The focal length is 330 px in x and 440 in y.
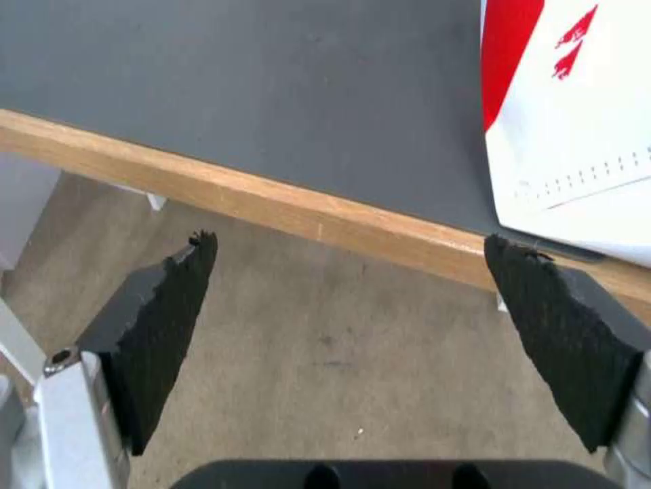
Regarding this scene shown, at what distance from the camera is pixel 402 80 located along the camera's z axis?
0.29 metres

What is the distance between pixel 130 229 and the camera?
1.14 metres

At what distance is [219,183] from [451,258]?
6.00 inches

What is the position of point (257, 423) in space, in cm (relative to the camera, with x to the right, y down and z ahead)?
(-17.9, 33.6, 85.0)

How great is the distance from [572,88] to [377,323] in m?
0.91

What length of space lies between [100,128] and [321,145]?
166 mm

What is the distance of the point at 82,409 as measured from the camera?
6.3cm

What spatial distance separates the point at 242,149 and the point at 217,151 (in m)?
0.02

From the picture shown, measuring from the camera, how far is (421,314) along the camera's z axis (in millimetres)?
1052

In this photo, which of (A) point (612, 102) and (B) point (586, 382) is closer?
(B) point (586, 382)

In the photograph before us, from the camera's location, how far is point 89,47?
0.30 meters

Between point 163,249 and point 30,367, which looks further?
point 163,249

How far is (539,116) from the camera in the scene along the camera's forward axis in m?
0.16

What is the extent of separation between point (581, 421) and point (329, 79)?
0.837 ft

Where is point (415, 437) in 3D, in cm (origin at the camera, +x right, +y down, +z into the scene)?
(22.8, 36.6, 85.8)

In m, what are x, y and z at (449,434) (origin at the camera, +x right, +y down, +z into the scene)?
(0.319, 0.364, 0.866)

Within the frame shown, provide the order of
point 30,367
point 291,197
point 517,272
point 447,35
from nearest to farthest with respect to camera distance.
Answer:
point 517,272 < point 291,197 < point 447,35 < point 30,367

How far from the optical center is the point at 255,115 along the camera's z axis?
0.26 m

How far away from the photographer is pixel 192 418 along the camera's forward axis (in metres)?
0.85

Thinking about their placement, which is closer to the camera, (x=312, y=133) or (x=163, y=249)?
(x=312, y=133)

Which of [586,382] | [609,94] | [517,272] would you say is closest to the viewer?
[586,382]

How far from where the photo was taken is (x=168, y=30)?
1.071ft

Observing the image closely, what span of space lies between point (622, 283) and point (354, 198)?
0.15 metres
